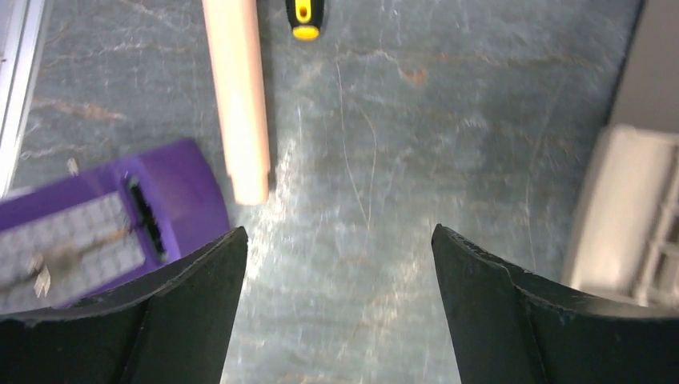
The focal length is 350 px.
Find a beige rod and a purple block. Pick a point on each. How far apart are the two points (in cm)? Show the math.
Beige rod: at (236, 96), depth ≈ 22.6 cm
Purple block: at (89, 232), depth ≈ 17.2 cm
Offset in the image plane ≈ 10.1 cm
Depth offset = 22.6 - 17.2 = 5.4 cm
Straight-line distance = sqrt(offset in the image plane^2 + depth offset^2) = sqrt(10.1^2 + 5.4^2) = 11.5 cm
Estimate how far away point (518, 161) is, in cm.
26.4
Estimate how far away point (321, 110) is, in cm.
25.7
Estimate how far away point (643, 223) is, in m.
0.175
